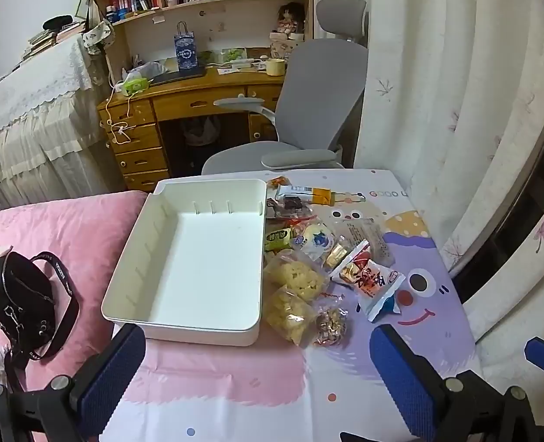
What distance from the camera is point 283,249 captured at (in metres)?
0.474

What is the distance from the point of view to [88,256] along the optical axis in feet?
2.232

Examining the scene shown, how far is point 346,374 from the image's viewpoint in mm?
349

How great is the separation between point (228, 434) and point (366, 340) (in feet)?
0.860

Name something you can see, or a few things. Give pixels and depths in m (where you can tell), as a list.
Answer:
- pink bedspread (81, 234): 0.742 m
- grey office chair (317, 99): 0.904 m
- black handbag (21, 298)
- wooden desk (186, 102): 1.247 m

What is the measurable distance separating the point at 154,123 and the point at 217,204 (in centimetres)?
101.7

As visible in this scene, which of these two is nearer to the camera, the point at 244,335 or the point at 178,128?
the point at 244,335

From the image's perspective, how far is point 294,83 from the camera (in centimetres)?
101.1

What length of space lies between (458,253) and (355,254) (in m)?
0.229

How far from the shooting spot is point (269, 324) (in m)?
0.414

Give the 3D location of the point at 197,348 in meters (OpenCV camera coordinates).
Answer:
(-0.118, 0.202, 0.383)

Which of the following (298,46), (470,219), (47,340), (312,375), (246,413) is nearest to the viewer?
(246,413)

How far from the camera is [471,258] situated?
1.430 feet

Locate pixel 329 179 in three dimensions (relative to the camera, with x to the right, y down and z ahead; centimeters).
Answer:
(15.1, -11.2, 69.6)

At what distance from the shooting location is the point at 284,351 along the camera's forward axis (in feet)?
1.253

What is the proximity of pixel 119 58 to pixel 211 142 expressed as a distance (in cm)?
89.6

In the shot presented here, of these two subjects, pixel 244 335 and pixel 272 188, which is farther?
pixel 272 188

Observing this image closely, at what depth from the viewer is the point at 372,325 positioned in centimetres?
40.7
